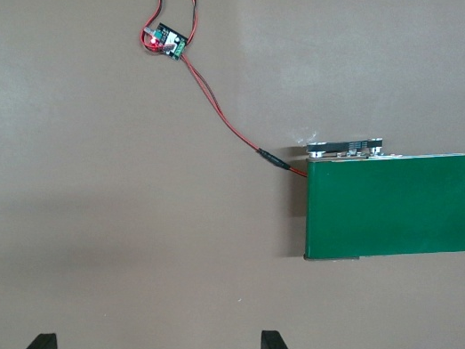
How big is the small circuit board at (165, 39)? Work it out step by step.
Actual size ≈ 5.1 cm
Edges: (152, 32), (182, 50)
Size in pixels = √((182 − 152)² + (50 − 32)²) = 35 px
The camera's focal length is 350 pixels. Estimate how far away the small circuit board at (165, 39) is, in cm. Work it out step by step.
Distance from the camera = focal length × actual size / size in pixels = 350 × 5.1 / 35 = 51.0 cm
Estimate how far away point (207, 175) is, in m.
0.57
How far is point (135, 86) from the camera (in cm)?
54.0
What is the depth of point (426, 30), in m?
0.51
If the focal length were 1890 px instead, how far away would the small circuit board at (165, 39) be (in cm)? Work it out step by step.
Distance from the camera = focal length × actual size / size in pixels = 1890 × 5.1 / 35 = 275.4 cm
